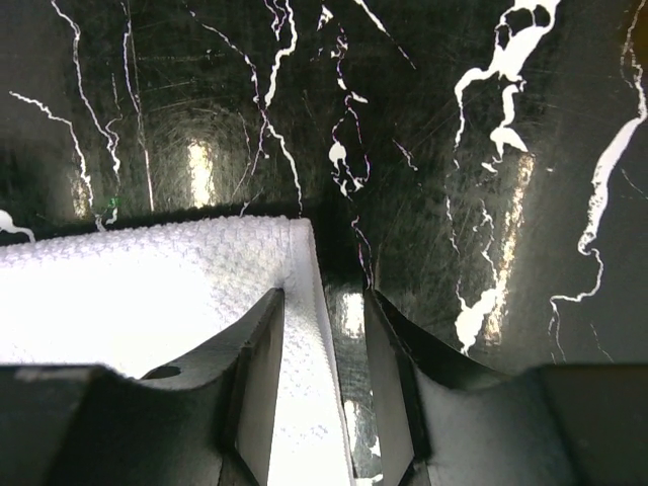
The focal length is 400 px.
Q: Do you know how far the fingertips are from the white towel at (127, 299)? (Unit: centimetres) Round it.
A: 8 cm.
